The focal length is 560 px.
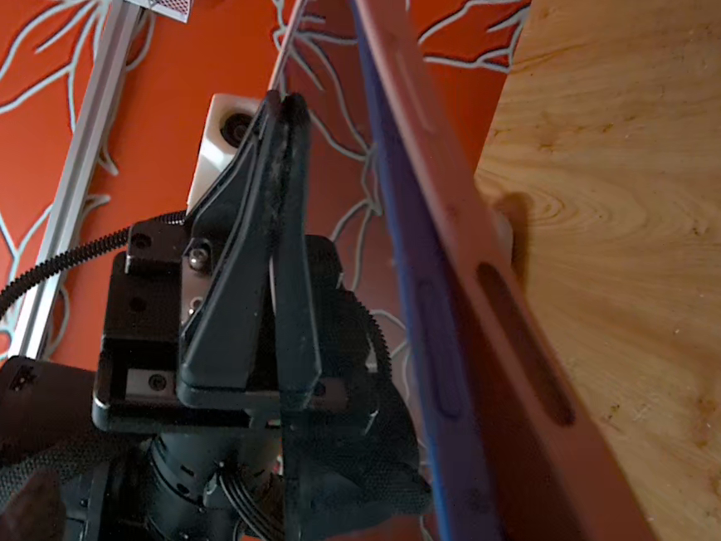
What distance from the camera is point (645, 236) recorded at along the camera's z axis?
0.425m

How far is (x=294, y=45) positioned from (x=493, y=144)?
500 mm

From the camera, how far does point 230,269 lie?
0.563 feet

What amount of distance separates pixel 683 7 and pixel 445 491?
1.542 feet

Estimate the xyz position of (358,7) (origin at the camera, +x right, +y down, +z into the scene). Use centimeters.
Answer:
(-0.1, -5.0, 11.0)

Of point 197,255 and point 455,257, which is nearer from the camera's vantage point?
point 455,257

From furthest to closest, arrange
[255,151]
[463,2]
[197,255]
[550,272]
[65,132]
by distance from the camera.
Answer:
[463,2] → [65,132] → [550,272] → [197,255] → [255,151]

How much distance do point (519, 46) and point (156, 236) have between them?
0.536m

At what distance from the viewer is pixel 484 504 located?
7.5cm

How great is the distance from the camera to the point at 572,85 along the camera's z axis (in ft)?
1.751

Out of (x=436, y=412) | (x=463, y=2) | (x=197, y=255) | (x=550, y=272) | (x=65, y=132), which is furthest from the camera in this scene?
(x=463, y=2)

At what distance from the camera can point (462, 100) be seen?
2.290ft

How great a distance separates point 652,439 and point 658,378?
0.108ft

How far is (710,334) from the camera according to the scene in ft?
1.219

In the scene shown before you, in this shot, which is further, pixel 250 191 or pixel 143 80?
pixel 143 80

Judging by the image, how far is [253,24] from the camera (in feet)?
1.996

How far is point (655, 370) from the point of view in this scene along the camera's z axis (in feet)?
1.306

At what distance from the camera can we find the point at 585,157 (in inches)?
19.60

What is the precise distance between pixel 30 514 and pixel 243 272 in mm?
99

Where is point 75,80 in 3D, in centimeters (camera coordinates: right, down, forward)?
(-32.3, -19.9, 56.1)

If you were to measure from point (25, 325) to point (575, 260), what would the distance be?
1.844 feet

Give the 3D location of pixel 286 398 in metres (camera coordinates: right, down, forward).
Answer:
(-0.027, 0.039, 0.193)

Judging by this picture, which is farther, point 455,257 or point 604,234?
point 604,234
